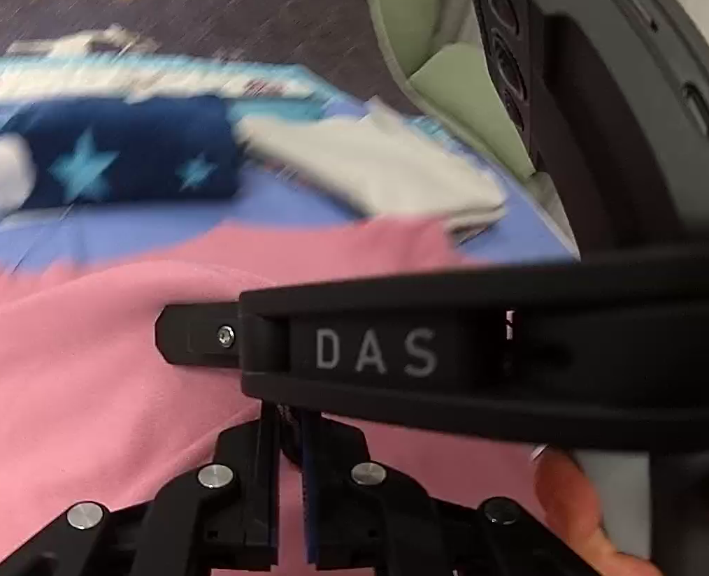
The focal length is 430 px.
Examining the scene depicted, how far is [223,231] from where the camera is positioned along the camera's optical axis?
0.321 m

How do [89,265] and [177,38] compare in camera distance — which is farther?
[177,38]

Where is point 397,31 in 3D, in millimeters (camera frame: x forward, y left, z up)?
(1213, -164, 820)

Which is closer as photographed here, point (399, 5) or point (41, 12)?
point (41, 12)

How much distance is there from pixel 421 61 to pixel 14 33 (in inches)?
48.34

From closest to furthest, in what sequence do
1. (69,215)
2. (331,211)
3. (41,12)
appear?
(69,215) < (331,211) < (41,12)

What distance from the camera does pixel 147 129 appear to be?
29.5cm

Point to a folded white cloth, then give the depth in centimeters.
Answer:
[368,164], 40.2 centimeters

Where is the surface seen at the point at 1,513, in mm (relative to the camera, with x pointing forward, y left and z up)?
(119, 147, -100)

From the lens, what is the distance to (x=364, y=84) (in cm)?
106.5

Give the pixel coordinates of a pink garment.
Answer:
(19, 423)

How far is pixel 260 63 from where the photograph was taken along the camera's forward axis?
2.933 ft

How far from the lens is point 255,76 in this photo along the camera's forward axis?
2.666 ft

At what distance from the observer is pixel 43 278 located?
228mm

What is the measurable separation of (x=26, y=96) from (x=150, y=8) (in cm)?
42.4

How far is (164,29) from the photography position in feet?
2.445

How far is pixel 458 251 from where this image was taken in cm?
43.1

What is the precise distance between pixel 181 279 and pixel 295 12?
3.608ft

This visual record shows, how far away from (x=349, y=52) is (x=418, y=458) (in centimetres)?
109.8
